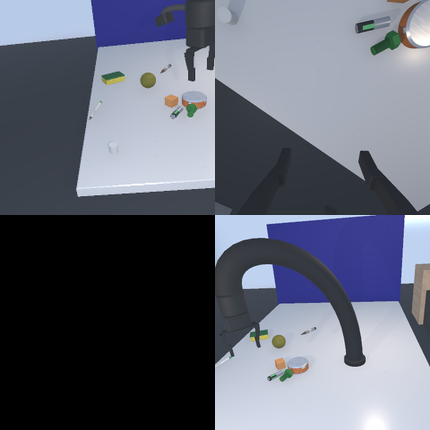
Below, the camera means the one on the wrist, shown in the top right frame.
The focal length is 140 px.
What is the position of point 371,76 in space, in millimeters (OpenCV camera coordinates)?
(115, -74, 338)

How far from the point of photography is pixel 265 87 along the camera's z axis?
1.074ft

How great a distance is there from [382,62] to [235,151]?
1.366 m

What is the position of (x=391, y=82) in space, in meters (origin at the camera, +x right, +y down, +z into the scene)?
(0.168, -0.059, 0.348)

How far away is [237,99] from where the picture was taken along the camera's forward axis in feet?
3.421

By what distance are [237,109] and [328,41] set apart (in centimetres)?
104.2

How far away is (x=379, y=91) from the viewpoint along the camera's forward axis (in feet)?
1.161

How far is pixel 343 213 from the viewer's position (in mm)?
1633

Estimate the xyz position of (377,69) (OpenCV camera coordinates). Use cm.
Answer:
(12.8, -8.8, 33.3)

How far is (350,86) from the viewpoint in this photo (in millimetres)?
343

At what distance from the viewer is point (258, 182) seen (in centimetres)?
137.0

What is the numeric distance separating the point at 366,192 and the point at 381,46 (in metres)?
1.648

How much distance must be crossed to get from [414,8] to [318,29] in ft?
0.587

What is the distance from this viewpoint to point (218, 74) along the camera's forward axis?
30.8 cm

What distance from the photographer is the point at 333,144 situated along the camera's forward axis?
40.2 centimetres

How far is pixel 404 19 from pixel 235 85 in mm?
384

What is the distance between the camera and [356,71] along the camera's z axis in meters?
0.331
